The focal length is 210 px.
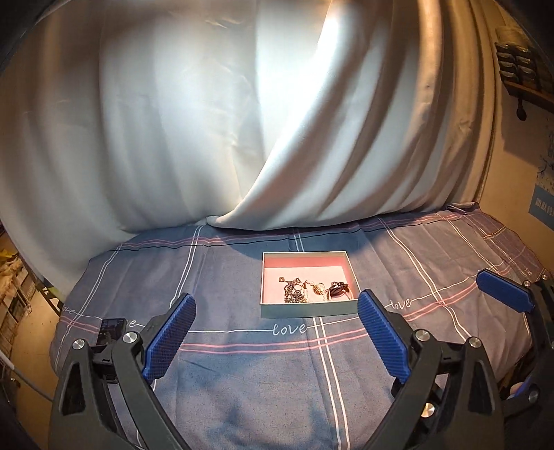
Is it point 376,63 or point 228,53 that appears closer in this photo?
point 376,63

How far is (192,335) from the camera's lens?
35.3 cm

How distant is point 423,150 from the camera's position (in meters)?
0.477

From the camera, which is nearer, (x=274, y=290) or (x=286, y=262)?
(x=274, y=290)

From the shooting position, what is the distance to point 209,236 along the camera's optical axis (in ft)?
2.062

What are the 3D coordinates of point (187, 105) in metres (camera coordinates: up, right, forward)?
(0.270, -0.189, 0.361)

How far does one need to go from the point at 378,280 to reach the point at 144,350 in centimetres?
49.4

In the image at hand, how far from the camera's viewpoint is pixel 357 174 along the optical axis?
486 millimetres

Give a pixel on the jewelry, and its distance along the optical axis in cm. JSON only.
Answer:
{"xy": [316, 289], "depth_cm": 45.2}

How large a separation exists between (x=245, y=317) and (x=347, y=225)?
0.423 meters

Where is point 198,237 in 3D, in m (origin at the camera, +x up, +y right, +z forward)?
(-0.014, -0.238, 0.620)

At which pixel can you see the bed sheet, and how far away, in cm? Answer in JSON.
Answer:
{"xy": [242, 374], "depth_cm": 28.8}

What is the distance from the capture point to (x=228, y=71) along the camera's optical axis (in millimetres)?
369

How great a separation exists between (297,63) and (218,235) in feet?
1.685

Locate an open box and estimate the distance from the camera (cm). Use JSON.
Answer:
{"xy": [308, 310], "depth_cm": 38.3}

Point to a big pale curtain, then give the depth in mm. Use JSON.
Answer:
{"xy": [173, 121], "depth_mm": 372}

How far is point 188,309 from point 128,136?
46.2 centimetres

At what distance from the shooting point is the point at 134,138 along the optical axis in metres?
0.366

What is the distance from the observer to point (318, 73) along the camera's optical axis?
0.870 ft

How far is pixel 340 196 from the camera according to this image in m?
0.510

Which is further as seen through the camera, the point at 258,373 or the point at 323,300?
the point at 323,300
